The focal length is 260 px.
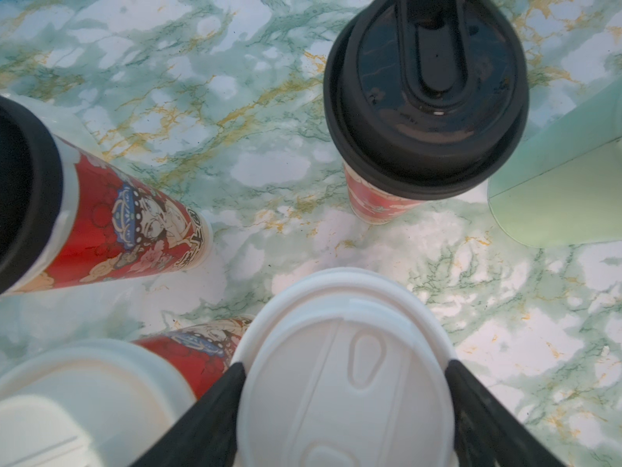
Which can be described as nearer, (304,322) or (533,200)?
(304,322)

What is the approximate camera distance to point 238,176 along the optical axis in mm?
290

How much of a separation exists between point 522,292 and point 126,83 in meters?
0.481

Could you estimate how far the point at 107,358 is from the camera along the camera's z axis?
0.336ft

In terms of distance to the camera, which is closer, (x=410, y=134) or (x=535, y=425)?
(x=410, y=134)

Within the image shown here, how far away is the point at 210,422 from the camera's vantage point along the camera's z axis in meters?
0.075

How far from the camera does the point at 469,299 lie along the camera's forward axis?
0.251 meters

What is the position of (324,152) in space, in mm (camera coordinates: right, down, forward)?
(16, -83, 284)

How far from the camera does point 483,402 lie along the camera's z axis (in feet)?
0.231

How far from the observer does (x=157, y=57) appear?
0.319 m

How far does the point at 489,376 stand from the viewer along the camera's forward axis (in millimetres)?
240

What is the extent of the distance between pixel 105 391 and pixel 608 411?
397 mm

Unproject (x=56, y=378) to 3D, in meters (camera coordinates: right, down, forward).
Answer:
(-0.084, 0.045, 0.098)

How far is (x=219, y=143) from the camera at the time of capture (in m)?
0.297

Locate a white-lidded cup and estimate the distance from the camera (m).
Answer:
(343, 408), 0.081 m

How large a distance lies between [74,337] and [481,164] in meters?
0.370

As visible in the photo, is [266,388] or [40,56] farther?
[40,56]

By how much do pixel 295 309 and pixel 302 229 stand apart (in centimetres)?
18.5
